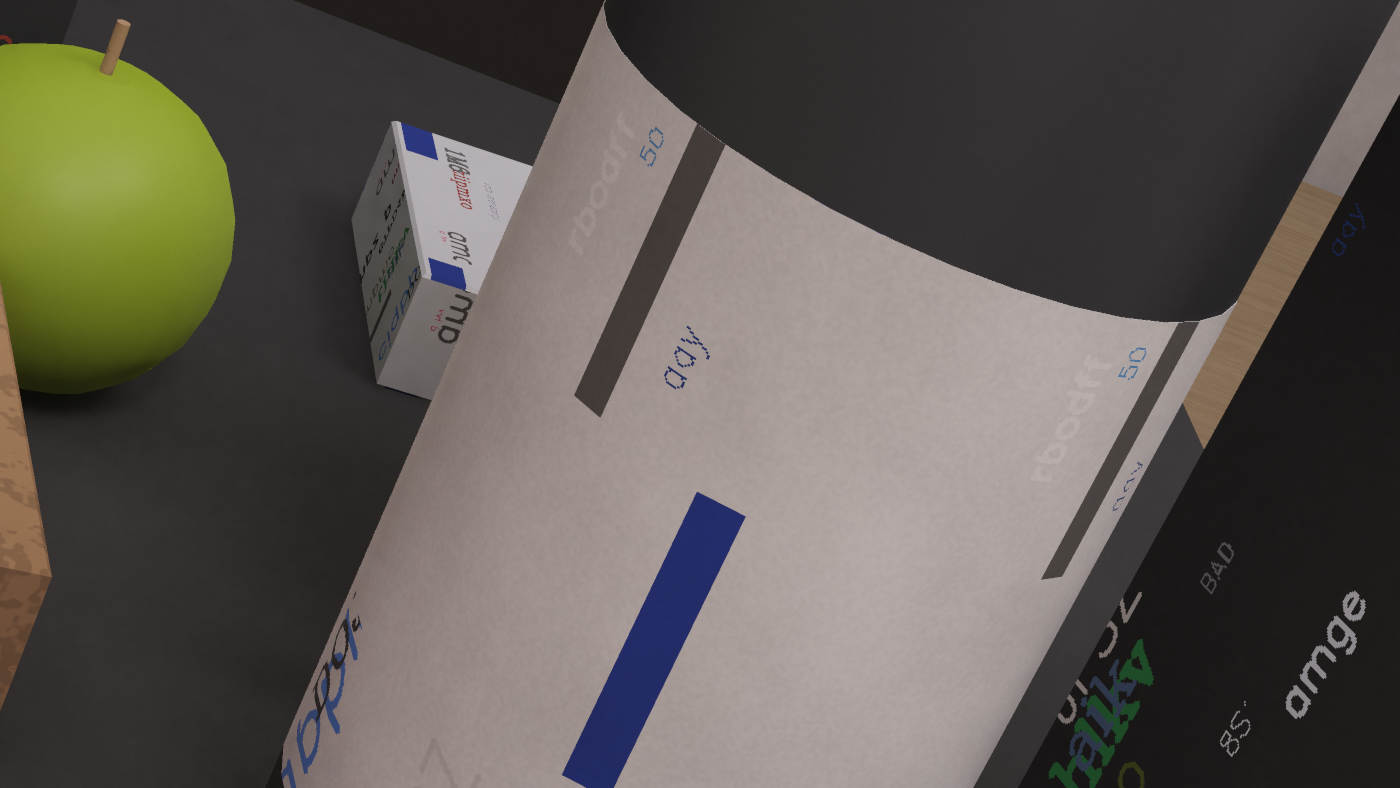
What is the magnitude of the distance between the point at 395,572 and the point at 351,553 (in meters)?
0.173

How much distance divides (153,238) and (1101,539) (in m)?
0.218

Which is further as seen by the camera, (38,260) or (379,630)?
(38,260)

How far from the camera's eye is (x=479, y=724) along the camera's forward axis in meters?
0.372

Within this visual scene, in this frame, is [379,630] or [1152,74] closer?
[1152,74]

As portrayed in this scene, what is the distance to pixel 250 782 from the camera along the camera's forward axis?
477 millimetres

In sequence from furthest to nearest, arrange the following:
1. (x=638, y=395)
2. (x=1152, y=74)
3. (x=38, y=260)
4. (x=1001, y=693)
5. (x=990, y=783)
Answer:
1. (x=990, y=783)
2. (x=38, y=260)
3. (x=1001, y=693)
4. (x=638, y=395)
5. (x=1152, y=74)

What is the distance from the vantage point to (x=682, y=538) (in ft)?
1.164

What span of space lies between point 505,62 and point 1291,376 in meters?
0.575

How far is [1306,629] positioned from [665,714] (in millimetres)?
97

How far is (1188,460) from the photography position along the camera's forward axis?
79.0cm

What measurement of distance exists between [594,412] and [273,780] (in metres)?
0.088

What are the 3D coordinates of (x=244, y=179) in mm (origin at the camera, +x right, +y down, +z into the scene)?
(-105, -50, 692)

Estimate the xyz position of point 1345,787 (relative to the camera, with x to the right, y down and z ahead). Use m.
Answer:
(0.085, 0.052, 0.396)

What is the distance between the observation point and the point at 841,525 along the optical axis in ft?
1.154

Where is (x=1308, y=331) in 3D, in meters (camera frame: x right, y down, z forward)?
(0.084, -0.009, 0.414)

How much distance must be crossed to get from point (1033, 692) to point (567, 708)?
27.5cm

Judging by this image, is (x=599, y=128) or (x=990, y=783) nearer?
(x=599, y=128)

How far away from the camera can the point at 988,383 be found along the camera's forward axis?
1.134ft

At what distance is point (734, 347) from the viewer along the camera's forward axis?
1.137 feet

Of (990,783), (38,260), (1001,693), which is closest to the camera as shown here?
(1001,693)

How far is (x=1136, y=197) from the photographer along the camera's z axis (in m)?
0.339

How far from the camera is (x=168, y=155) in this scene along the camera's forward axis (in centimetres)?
53.7
